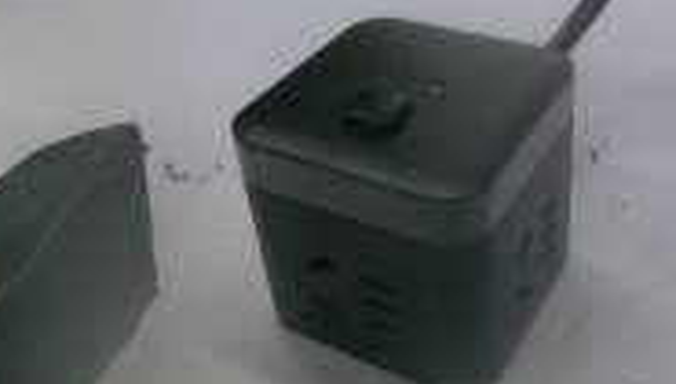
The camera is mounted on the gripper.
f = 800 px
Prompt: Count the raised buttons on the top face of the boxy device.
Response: There is one raised button on top.

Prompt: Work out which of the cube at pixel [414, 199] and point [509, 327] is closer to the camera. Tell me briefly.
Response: Should be the cube at pixel [414, 199].

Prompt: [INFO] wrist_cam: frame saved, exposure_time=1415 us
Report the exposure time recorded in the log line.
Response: 1415 us

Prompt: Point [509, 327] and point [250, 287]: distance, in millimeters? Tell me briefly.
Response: Close to 71 millimetres.

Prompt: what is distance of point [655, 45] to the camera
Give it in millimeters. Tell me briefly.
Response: Depth: 278 millimetres.

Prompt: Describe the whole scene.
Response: A dark, cube-shaped power strip with rounded corners, a lighter grey band and socket slots on its sides sits on a pale surface, with a cable running off behind it. A dark grey shape enters from the left edge, and a few small dark marks are on the surface. The picture is dim and somewhat blurry.

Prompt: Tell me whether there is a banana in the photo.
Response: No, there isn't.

